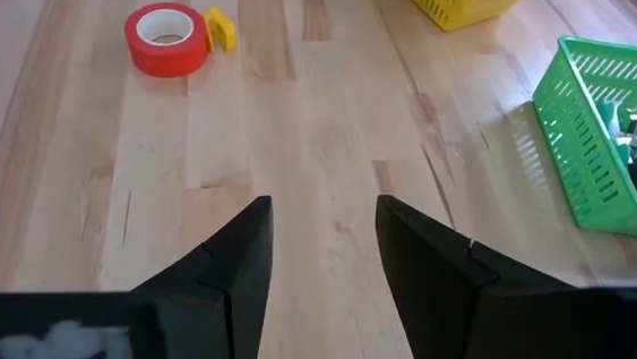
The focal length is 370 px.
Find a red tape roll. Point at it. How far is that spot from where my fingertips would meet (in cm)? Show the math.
Where the fingertips would meet: pixel (332, 218), depth ≈ 10.9 cm
Red tape roll: pixel (168, 59), depth ≈ 27.6 cm
Ahead = object depth - fingertip depth = 27.6 - 10.9 = 16.7 cm
Right of the fingertips ≈ -10.7 cm
Down from the fingertips ≈ -9.0 cm
Total distance = √(ahead² + right² + down²) = √(16.7² + (-10.7)² + (-9.0)²) = 21.8 cm
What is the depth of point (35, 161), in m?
0.237
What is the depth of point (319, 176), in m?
0.258
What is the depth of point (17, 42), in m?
0.289
